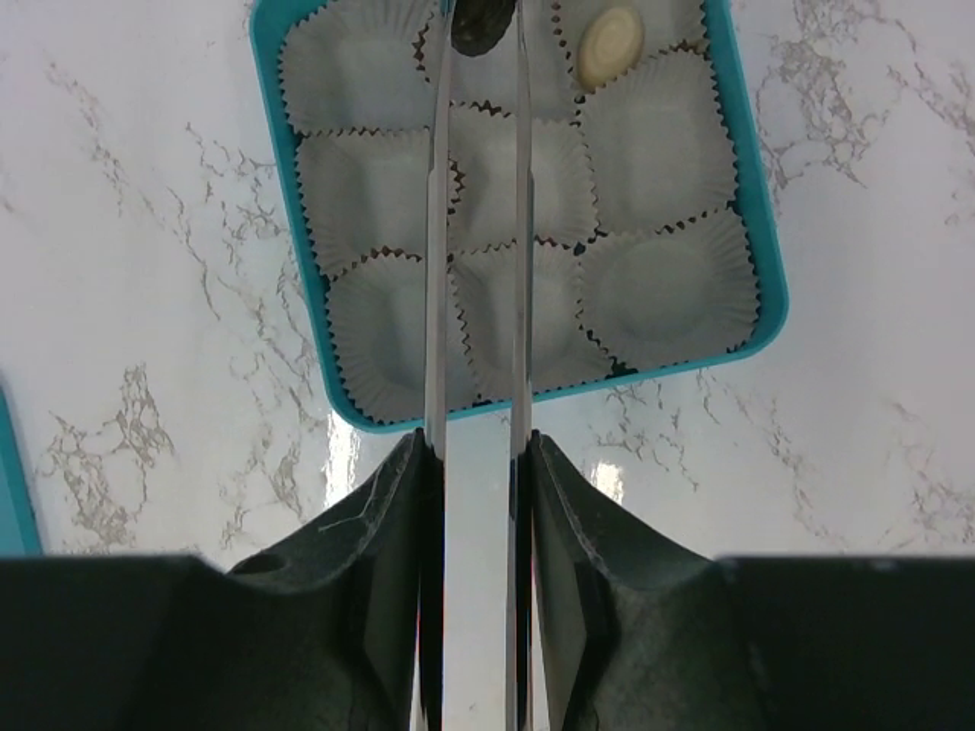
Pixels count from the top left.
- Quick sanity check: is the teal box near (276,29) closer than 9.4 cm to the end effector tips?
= No.
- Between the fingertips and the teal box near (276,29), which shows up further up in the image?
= The teal box near (276,29).
